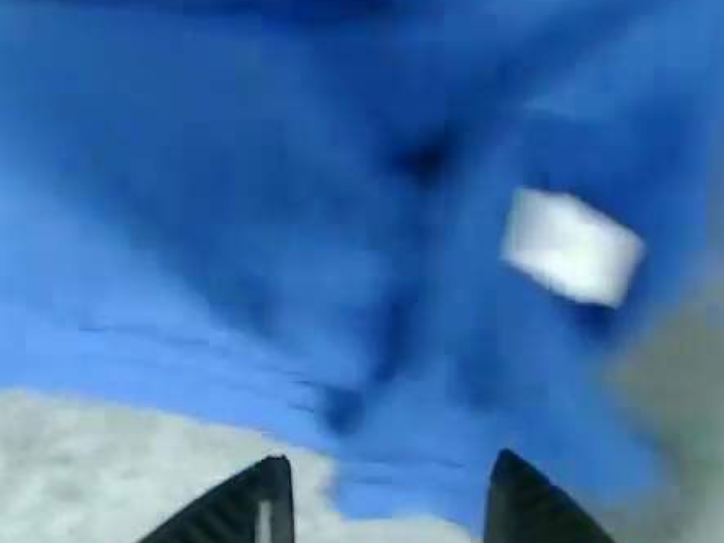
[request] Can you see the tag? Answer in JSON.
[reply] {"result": true}
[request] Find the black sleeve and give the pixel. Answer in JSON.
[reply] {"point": null}
